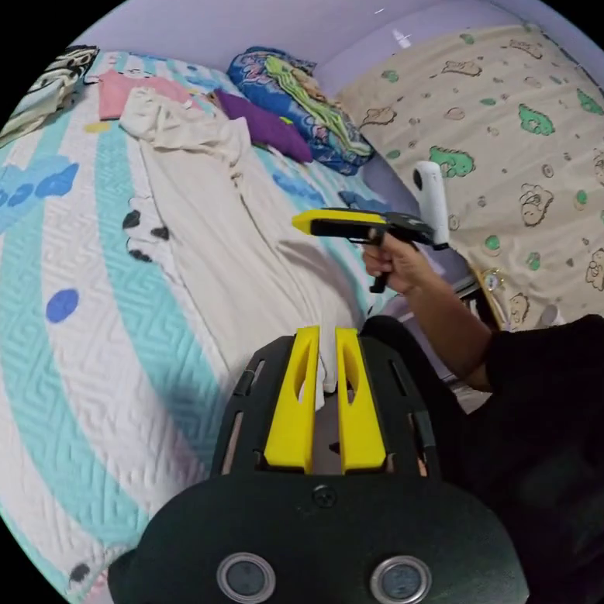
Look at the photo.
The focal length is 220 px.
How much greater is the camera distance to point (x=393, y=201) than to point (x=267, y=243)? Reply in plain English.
From the viewpoint, point (x=393, y=201) is farther than point (x=267, y=243) by approximately 91.0 centimetres.
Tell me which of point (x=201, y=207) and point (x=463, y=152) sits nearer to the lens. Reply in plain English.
Of point (x=201, y=207) and point (x=463, y=152), nearest the camera position is point (x=201, y=207).
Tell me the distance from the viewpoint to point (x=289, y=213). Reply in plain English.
As far as I can tell, point (x=289, y=213) is 53.9 centimetres from the camera.
